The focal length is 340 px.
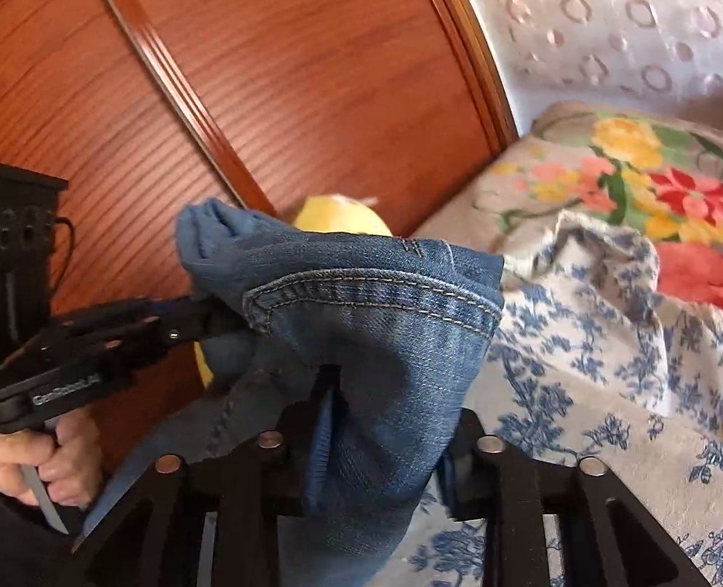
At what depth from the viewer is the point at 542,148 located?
739mm

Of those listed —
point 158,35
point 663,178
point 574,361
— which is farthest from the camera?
point 663,178

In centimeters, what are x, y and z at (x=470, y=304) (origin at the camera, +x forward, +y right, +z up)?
(8.0, 2.6, -0.3)

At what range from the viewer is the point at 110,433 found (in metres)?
0.575

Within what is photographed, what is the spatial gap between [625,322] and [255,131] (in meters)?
0.653

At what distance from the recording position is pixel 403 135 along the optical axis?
73.5 cm

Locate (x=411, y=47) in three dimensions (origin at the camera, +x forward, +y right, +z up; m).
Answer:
(0.665, 0.111, 0.590)

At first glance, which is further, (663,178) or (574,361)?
(663,178)

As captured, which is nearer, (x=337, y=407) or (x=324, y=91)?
(x=337, y=407)

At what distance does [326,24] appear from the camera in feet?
1.780

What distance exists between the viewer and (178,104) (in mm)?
460

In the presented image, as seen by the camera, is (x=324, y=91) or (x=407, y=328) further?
(x=324, y=91)

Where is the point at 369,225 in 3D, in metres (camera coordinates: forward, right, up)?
(0.493, 0.011, 0.098)

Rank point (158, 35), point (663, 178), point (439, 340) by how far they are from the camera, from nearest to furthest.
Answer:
point (439, 340) → point (158, 35) → point (663, 178)

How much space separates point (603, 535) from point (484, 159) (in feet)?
3.353

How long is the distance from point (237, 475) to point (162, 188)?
615 mm

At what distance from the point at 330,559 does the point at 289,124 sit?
2.158 feet

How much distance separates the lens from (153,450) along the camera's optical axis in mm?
176

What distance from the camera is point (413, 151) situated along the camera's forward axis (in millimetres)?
765

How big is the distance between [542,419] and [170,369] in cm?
70.1

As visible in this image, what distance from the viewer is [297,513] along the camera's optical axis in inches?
2.46

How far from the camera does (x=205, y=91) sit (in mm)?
479

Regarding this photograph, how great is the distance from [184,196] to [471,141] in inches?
29.33
